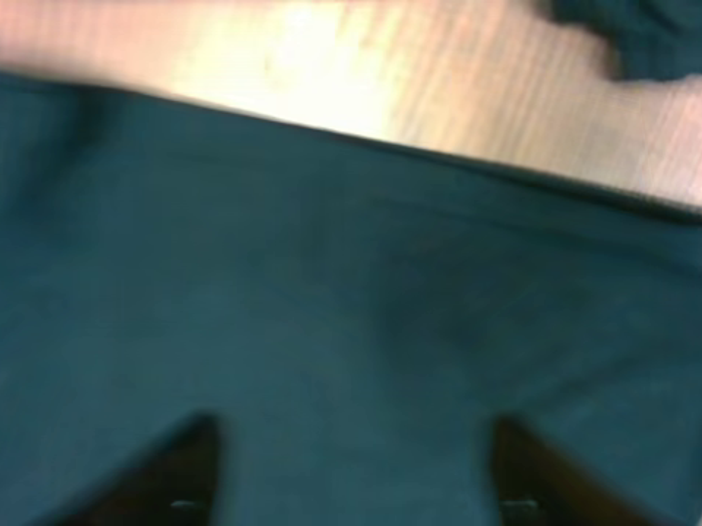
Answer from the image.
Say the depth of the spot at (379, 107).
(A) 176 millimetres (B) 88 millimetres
A
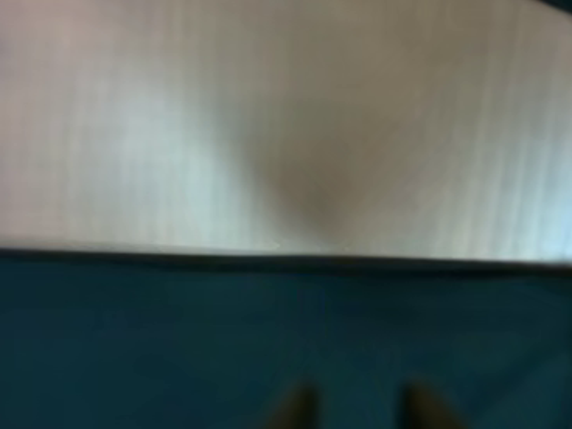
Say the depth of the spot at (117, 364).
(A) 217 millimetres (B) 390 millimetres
A
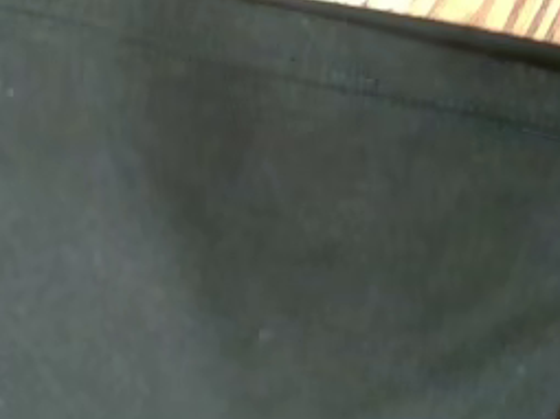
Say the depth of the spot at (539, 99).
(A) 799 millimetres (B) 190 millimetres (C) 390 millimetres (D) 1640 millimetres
B
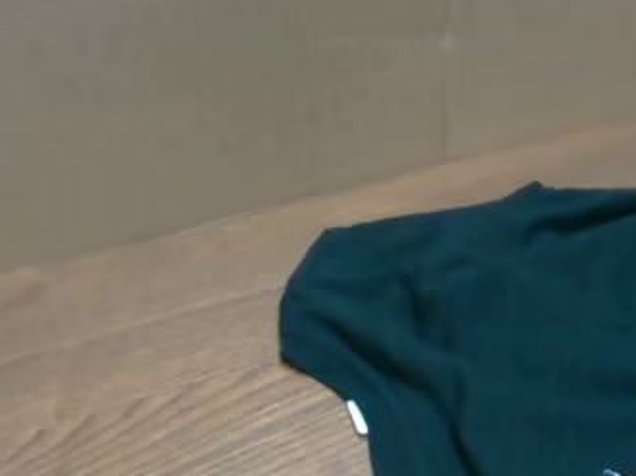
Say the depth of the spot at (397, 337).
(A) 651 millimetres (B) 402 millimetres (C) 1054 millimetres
B
